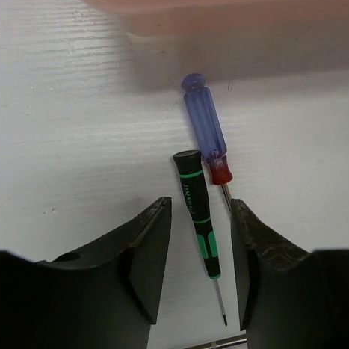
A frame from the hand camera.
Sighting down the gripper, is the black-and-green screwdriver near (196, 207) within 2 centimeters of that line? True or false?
false

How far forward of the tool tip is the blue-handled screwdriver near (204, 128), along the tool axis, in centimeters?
The along-axis distance from the fingertips to the blue-handled screwdriver near (204, 128) works out to 6.0 centimeters.

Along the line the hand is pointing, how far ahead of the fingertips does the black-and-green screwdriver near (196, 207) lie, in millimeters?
Moving straight along its axis, the tool tip reaches the level of the black-and-green screwdriver near (196, 207) after 25 millimeters.

